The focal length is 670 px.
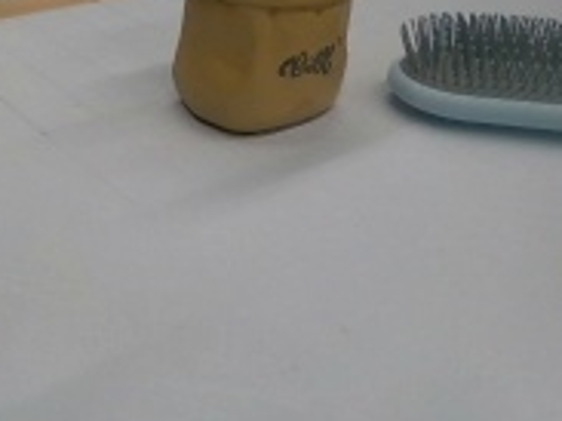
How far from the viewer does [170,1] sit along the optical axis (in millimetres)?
464

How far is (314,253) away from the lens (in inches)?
9.42

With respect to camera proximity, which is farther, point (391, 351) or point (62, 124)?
point (62, 124)

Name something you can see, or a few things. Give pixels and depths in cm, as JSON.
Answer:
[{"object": "hairbrush", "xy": [548, 81], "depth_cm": 34.2}, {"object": "pouch", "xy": [268, 29], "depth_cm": 27.9}]

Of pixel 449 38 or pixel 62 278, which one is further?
pixel 449 38

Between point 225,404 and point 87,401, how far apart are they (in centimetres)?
3.7

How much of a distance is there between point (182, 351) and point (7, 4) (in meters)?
0.382

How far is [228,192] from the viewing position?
0.266m

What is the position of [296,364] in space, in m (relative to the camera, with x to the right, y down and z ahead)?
(0.004, 0.045, 0.195)

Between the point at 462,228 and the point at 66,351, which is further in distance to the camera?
the point at 462,228

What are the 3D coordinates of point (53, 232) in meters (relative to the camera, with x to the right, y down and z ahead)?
(-0.082, 0.008, 0.232)

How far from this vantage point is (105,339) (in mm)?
193

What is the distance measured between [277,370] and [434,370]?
1.82 inches

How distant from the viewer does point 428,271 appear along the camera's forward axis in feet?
0.781

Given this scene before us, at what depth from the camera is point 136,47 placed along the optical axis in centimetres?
38.7

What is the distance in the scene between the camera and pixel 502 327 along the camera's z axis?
0.717 feet

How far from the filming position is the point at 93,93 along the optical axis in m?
0.330

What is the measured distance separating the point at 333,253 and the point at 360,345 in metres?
0.044
